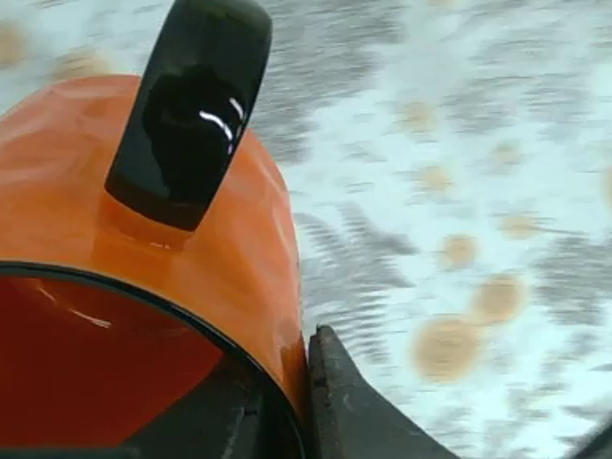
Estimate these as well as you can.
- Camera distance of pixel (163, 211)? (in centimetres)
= 10.4
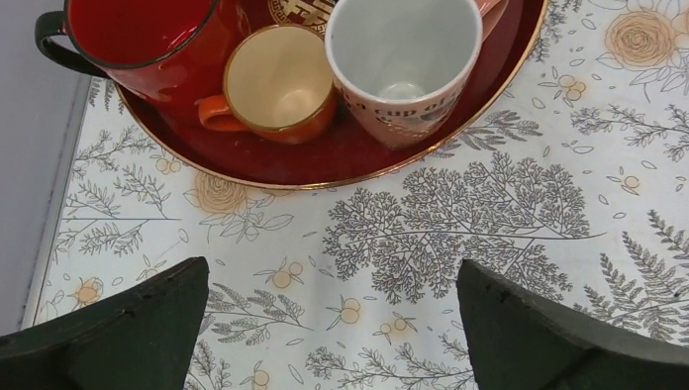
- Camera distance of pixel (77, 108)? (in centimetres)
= 32.0
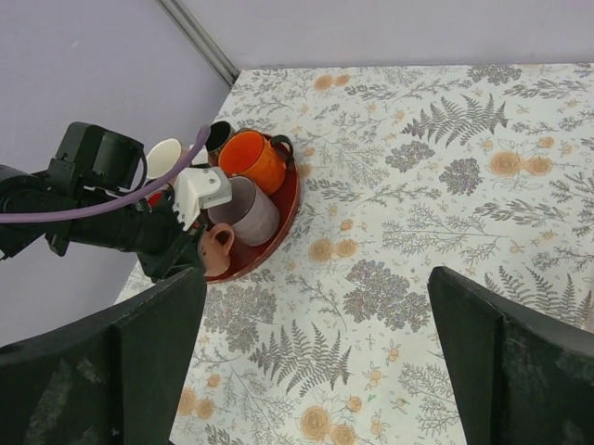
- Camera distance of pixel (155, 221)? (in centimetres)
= 46.6
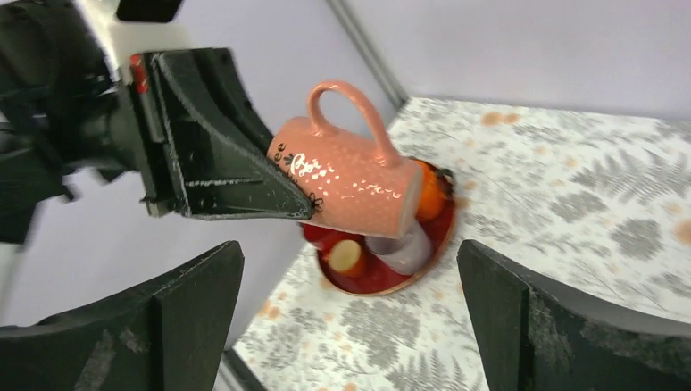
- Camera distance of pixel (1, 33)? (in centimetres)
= 22.7
